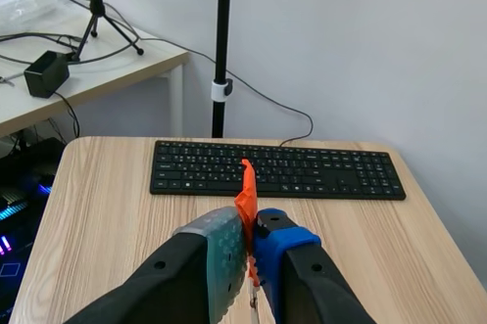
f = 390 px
At full length, the black keyboard measures close to 41.0 cm.
distance from the orange tag at pixel (249,212) to the black keyboard at pixel (195,168) is roughly 50.0 cm
Comparing the orange tag with the black keyboard, the nearer to the camera is the orange tag.
